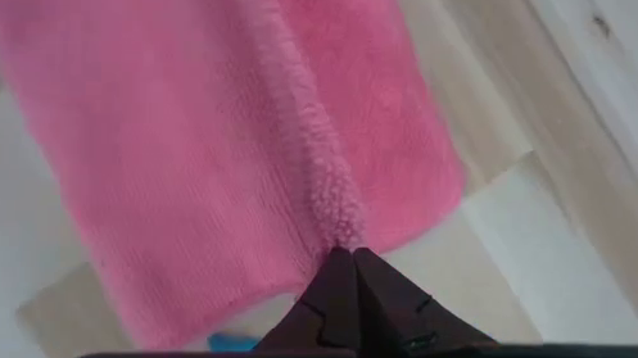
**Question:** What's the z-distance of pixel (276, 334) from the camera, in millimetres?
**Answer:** It's roughly 62 mm from the lens.

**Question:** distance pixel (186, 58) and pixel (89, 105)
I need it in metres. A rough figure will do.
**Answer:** 0.04 m

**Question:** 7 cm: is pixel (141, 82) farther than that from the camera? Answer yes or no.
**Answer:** Yes

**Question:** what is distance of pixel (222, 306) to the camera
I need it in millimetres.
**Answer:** I'd say 162 mm.

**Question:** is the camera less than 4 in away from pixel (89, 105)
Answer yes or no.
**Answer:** No

